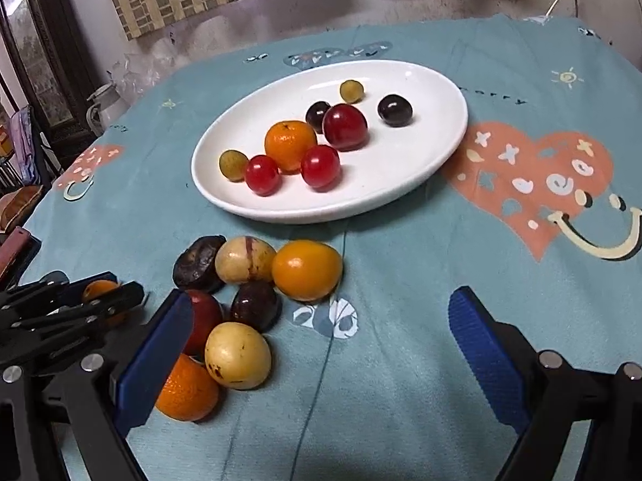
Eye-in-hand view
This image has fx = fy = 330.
Question: Does the red apple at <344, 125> fail to be farther from the lens than the yellow round fruit at <307, 270>?
Answer: no

Question: If a banner gradually covered the image from the top down, which of the red apple or the yellow round fruit at <307, 270> would be hidden first?
Answer: the red apple

